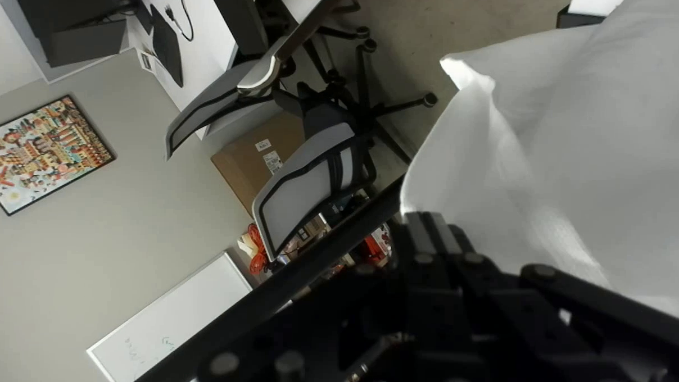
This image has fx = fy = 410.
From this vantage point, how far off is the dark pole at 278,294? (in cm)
36.0 centimetres or so.
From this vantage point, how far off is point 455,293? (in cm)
10.4 centimetres or so.
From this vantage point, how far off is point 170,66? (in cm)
187.5 centimetres or so.
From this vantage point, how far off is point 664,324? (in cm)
9.8 centimetres or so.
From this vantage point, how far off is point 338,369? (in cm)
11.1 centimetres or so.
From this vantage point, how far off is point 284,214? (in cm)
159.0 centimetres or so.
